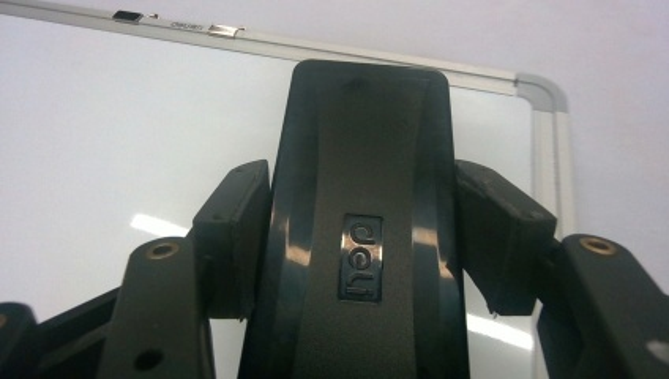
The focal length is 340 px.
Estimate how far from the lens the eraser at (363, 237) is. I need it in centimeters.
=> 8.1
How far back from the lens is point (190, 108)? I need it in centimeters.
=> 19.5
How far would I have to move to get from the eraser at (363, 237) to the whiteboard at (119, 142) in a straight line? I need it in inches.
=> 6.5
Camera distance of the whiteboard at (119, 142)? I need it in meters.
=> 0.185
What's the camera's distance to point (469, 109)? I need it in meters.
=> 0.185
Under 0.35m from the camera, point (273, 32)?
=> Yes.
